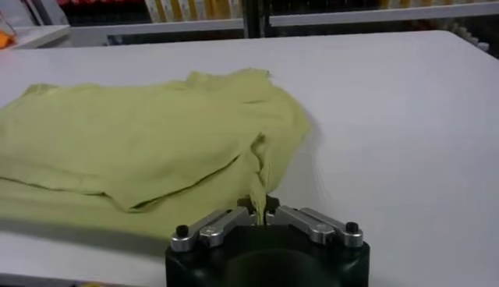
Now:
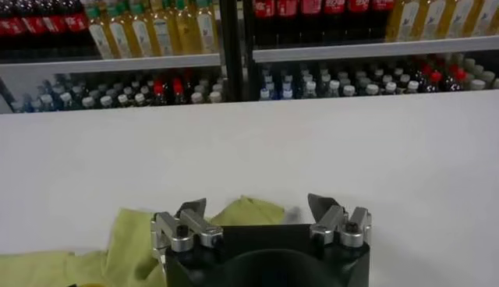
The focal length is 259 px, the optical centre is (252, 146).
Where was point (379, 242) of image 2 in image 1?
[310, 86]
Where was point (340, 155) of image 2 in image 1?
[305, 60]
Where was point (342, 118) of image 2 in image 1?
[314, 45]
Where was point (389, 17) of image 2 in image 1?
out of view
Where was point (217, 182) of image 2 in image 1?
[236, 69]
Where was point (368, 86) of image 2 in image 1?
hidden
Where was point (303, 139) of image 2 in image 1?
[287, 54]
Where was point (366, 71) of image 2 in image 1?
hidden
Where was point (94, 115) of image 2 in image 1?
[163, 46]
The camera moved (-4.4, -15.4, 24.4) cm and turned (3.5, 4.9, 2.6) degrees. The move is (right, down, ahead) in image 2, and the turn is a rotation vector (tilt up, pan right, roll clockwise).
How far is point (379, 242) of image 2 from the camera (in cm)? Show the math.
In image 1: (310, 86)
Lens distortion: small
With the camera's turn undone = (310, 86) rotated by (-3.5, -4.9, -2.6) degrees = (284, 101)
Shift in y = 101 - 242 = -141 px
Pixels from centre = 101 - 146 = -45 px
Depth = (focal length * move down - pixels from centre * move ahead) / shift = (259 * (-15.4) - (-45) * 24.4) / (-141) = (-3988.6 - (-1098)) / (-141) = -2890.6 / (-141) = 20.5 cm
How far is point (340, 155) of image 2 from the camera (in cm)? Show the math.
In image 1: (305, 60)
Lens distortion: small
With the camera's turn undone = (305, 60) rotated by (-3.5, -4.9, -2.6) degrees = (278, 76)
Shift in y = 76 - 155 = -79 px
Pixels from centre = 76 - 146 = -70 px
Depth = (focal length * move down - pixels from centre * move ahead) / shift = (259 * (-15.4) - (-70) * 24.4) / (-79) = (-3988.6 - (-1708)) / (-79) = -2280.6 / (-79) = 28.9 cm
